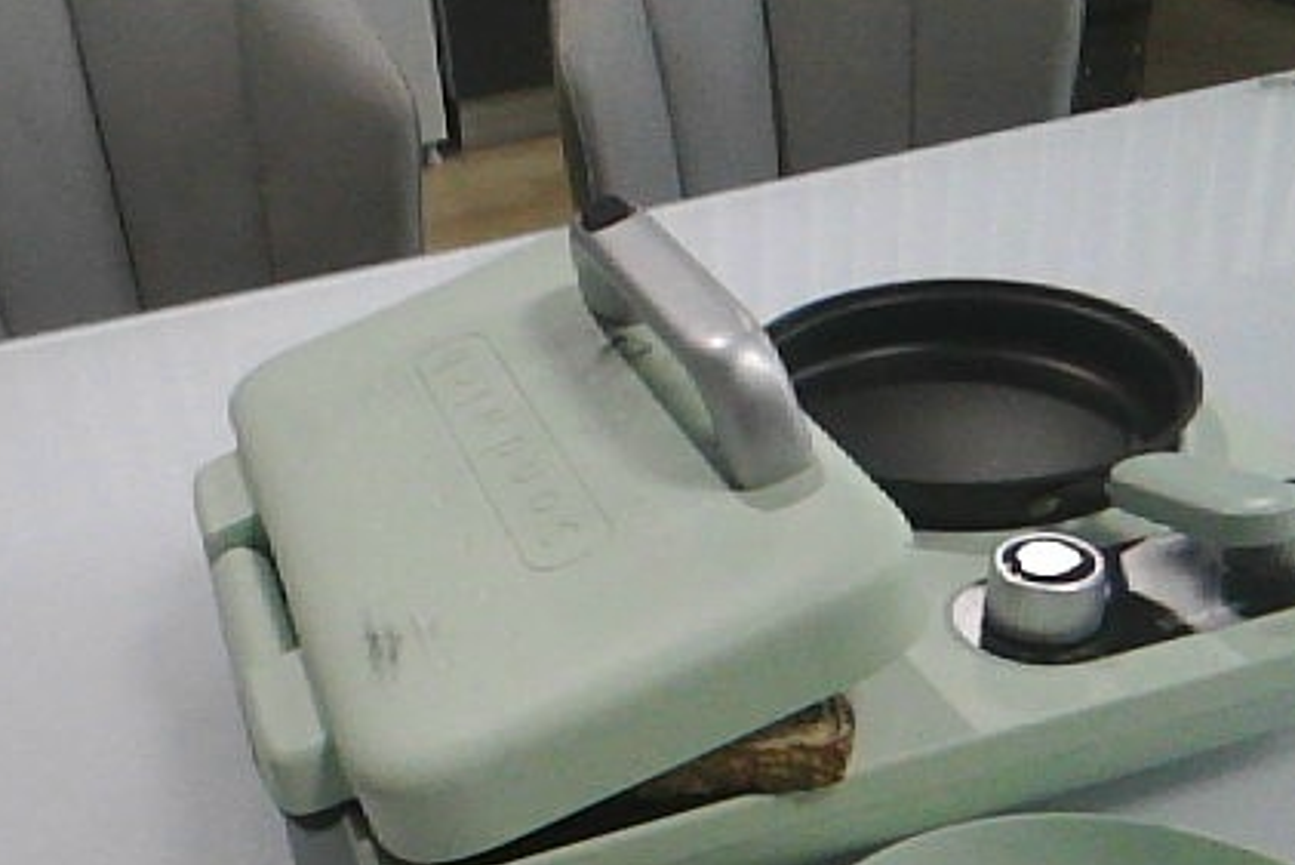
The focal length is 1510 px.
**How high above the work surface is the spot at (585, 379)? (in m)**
Its height is 0.124 m.

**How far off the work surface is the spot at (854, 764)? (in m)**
It's 0.059 m up.

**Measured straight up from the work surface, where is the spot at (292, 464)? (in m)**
Its height is 0.101 m.

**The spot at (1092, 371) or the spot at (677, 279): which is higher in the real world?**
It's the spot at (677, 279).

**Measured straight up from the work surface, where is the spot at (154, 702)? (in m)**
It's 0.000 m up.

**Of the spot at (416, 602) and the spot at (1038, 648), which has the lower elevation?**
It's the spot at (1038, 648).

